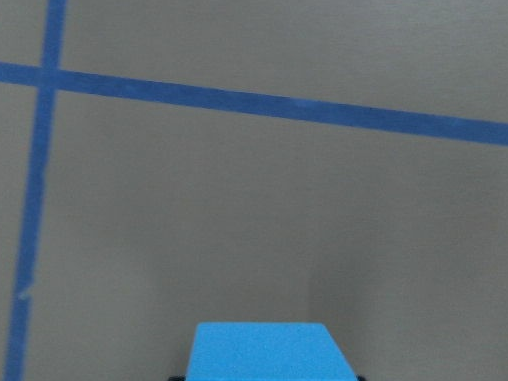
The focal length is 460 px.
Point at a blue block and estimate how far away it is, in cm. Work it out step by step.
Position in the image: (233, 355)
Opposite edges: (191, 356), (343, 356)
Size in the image = 343 - 191 = 152 px
Actual size ≈ 4.8 cm
Distance from the camera = focal length * actual size / size in the image = 460 * 4.8 / 152 = 14.5 cm
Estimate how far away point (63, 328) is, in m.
0.219
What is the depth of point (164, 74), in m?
0.223
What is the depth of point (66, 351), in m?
0.217
